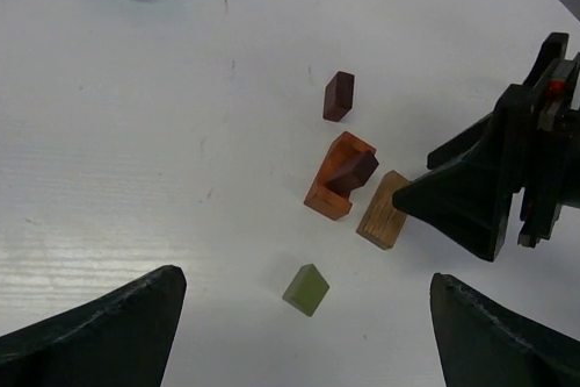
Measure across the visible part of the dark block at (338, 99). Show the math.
Actual span ≈ 3.8 cm
Endpoints: (337, 121), (341, 73)
Apparent span = √((341 − 337)² + (121 − 73)²) = 48 px
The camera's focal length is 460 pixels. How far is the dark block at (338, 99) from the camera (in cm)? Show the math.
Distance = focal length × actual span ÷ apparent span = 460 × 3.8 ÷ 48 = 36.4 cm
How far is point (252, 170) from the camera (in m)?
0.352
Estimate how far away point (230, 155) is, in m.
0.348
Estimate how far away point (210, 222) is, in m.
0.335
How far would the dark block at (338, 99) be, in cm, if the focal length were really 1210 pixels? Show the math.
Distance = focal length × actual span ÷ apparent span = 1210 × 3.8 ÷ 48 = 95.8 cm
